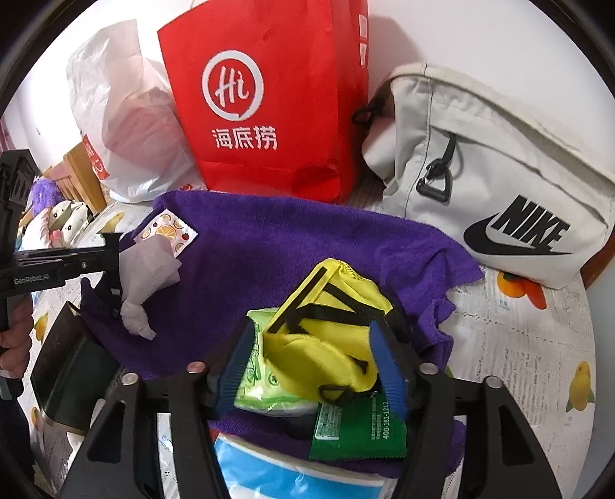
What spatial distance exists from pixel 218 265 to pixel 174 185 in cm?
19.2

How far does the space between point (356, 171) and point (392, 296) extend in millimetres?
170

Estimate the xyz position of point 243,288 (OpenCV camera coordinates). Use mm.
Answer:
(-64, 25, 215)

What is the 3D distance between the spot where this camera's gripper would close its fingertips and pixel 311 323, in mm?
19

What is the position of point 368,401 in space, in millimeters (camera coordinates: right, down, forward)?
(34, 85, 123)

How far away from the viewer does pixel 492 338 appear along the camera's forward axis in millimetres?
165

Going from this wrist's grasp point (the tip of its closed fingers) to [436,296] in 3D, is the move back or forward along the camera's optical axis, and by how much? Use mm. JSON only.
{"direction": "forward", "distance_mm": 32}

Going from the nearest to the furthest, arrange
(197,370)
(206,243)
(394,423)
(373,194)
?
(197,370) < (394,423) < (206,243) < (373,194)

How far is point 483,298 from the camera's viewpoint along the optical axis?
19.3 centimetres

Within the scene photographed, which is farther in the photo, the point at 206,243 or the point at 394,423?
the point at 206,243

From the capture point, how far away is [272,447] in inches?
3.99

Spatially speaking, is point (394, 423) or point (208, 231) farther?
point (208, 231)

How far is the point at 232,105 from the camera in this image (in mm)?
206

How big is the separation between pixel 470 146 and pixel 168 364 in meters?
0.32

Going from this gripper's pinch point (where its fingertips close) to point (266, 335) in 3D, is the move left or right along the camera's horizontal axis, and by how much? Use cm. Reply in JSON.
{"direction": "left", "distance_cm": 2.7}

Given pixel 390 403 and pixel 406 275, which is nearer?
pixel 390 403

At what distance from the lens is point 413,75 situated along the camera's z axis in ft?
0.47

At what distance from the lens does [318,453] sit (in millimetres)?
99

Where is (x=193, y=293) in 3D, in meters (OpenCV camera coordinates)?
(-0.118, 0.032, 0.213)

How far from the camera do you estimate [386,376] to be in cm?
8.3

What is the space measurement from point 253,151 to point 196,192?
9.2 centimetres

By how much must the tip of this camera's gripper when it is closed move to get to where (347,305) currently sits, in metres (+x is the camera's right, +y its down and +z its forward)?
(0.023, -0.006, 0.032)

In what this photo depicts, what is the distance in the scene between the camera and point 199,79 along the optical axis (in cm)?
18.7

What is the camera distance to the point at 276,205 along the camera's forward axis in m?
0.24

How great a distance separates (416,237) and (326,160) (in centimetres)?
11.7

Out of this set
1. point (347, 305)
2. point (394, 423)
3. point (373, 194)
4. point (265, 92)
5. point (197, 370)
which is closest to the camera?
point (197, 370)

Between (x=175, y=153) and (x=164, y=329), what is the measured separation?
265mm
